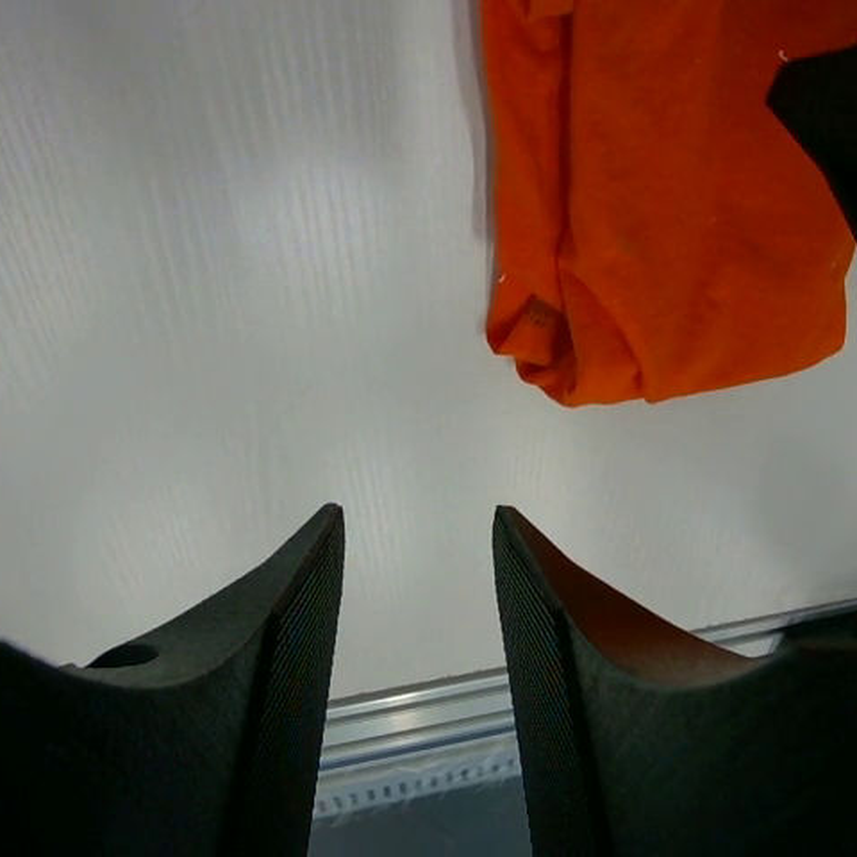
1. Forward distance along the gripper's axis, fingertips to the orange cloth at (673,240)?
11.4 centimetres
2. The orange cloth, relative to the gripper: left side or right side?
right
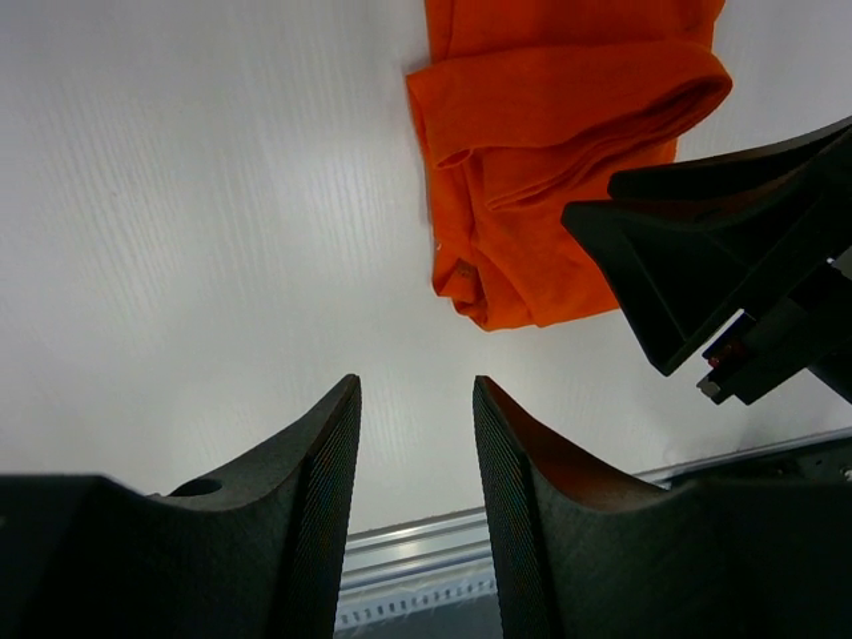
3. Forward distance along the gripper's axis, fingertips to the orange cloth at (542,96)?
14.7 centimetres
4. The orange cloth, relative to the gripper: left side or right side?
right
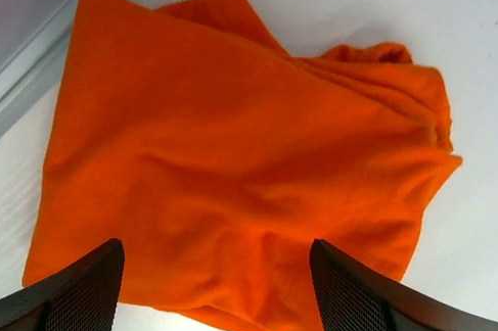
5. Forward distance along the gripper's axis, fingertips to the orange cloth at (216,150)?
6.1 centimetres
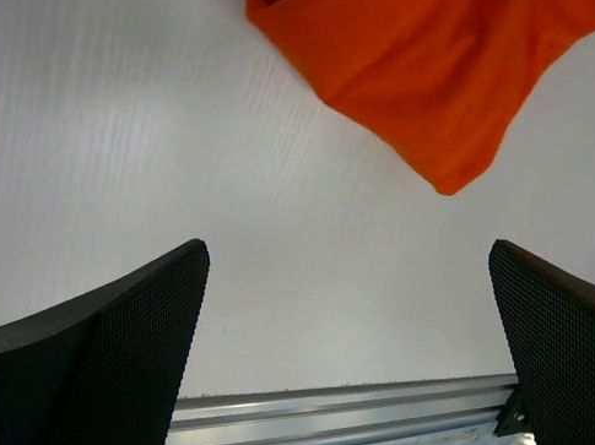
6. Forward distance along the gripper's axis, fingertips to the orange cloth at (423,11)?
11.5 centimetres
